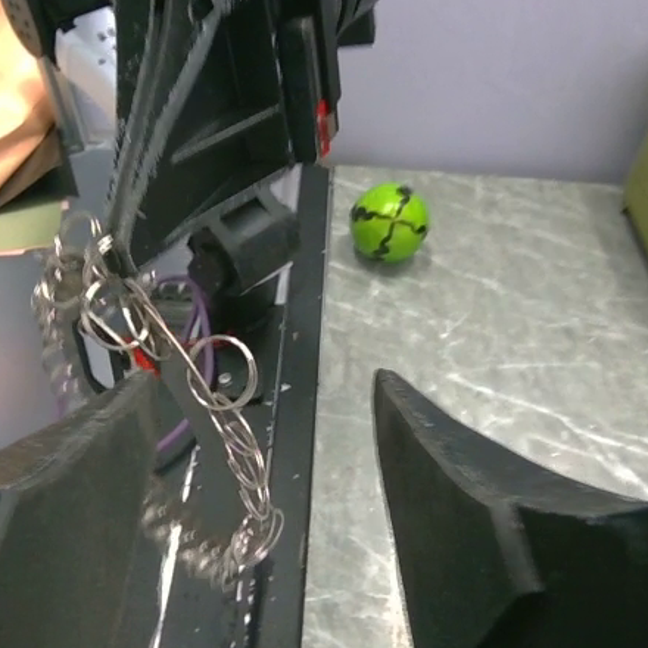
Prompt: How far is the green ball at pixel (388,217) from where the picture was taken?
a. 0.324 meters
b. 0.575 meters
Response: b

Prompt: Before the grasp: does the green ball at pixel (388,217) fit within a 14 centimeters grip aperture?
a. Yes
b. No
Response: a

